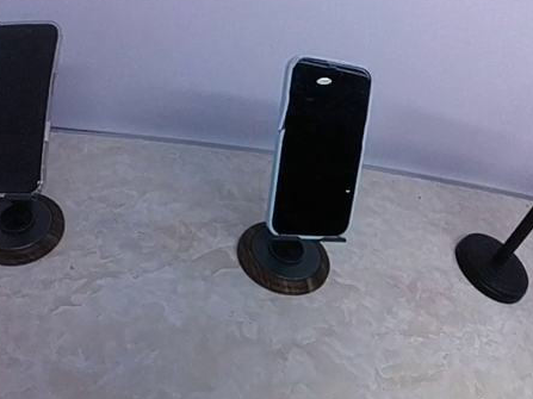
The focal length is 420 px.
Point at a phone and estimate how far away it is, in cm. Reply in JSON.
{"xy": [326, 93], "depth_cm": 32.0}
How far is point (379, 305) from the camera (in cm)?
41.1
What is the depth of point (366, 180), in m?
0.577
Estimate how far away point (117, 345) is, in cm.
29.8
